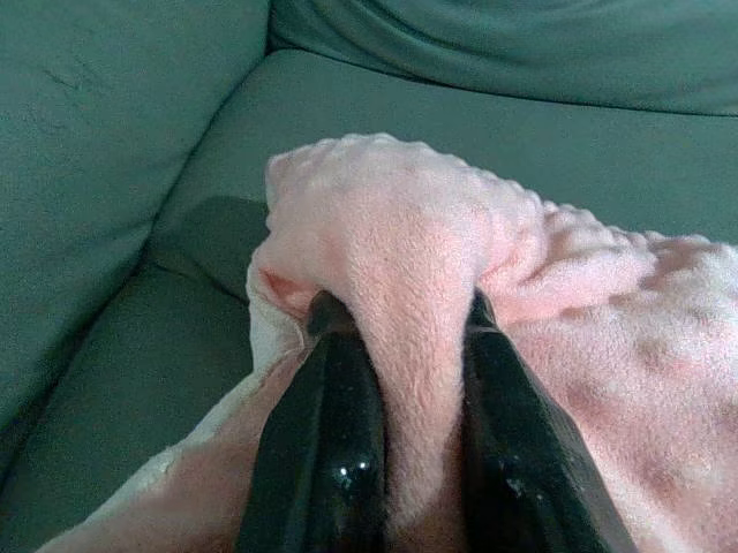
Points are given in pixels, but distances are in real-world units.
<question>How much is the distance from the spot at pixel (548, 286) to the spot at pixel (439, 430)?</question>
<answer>0.065 metres</answer>
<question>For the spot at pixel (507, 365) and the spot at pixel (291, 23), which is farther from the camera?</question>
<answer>the spot at pixel (291, 23)</answer>
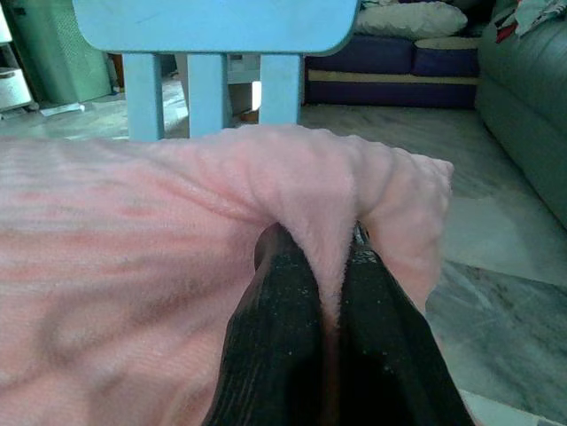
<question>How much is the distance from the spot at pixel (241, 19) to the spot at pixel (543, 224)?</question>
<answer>0.889 metres</answer>
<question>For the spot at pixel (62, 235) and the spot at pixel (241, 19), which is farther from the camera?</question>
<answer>the spot at pixel (241, 19)</answer>
